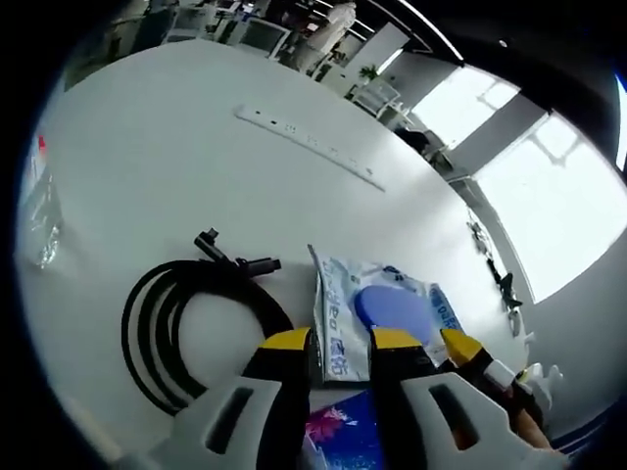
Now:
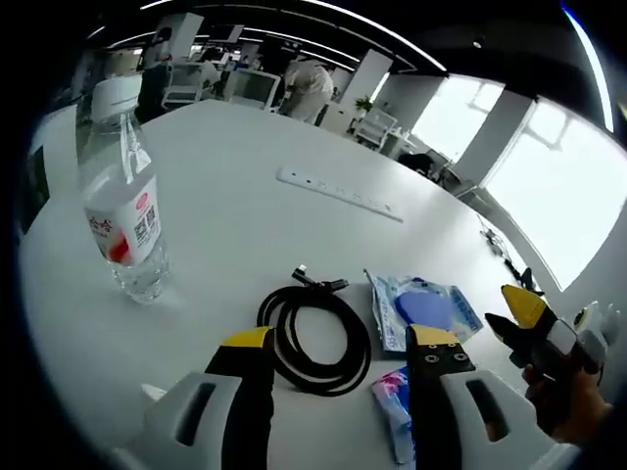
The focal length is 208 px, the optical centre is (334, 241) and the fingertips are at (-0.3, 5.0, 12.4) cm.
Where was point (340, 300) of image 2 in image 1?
[262, 290]
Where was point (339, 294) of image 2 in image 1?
[263, 280]
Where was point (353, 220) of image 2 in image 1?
[321, 178]
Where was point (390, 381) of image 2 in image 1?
[322, 424]
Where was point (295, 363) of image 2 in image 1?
[173, 373]
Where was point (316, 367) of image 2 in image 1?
[193, 383]
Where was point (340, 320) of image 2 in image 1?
[258, 321]
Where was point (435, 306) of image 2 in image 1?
[410, 310]
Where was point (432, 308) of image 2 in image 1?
[406, 313]
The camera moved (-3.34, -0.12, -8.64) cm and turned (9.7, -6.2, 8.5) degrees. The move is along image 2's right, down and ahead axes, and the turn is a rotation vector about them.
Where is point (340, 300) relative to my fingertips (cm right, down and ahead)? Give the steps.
Same point in image 1: (262, 290)
Lens distortion: small
With the camera's turn undone = (262, 290) rotated by (-9.7, 6.2, -8.5) degrees = (294, 336)
Parallax in x = 294 - 340 = -46 px
Pixels from centre = 294 - 334 = -40 px
Depth = (focal length * move right - pixels from centre * move ahead) / parallax = (208 * (-3.34) - (-40) * (-8.64)) / (-46) = (-694.72 - 345.6) / (-46) = -1040.32 / (-46) = 22.6 cm
Right of the camera ≈ 0.7 cm
Down from the camera ≈ 6.6 cm
From the fingertips = (right, down, depth) - fingertips = (0.7, 6.6, 22.6) - (-0.3, 5.0, 12.4) = (1.0, 1.6, 10.2) cm
Between the fingers? no
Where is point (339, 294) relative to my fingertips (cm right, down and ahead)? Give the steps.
Same point in image 1: (263, 280)
Lens distortion: small
With the camera's turn undone = (263, 280) rotated by (-9.7, 6.2, -8.5) degrees = (294, 325)
Parallax in x = 294 - 339 = -45 px
Pixels from centre = 294 - 334 = -40 px
Depth = (focal length * move right - pixels from centre * move ahead) / parallax = (208 * (-3.34) - (-40) * (-8.64)) / (-45) = (-694.72 - 345.6) / (-45) = -1040.32 / (-45) = 23.1 cm
Right of the camera = (x - centre x) * depth / focal length = (339 - 334) * 23.1 / 208 = 0.6 cm
Down from the camera = (y - centre y) * depth / focal length = (294 - 241) * 23.1 / 208 = 5.9 cm
From the fingertips = (right, down, depth) - fingertips = (0.6, 5.9, 23.1) - (-0.3, 5.0, 12.4) = (0.9, 0.9, 10.7) cm
Between the fingers? no
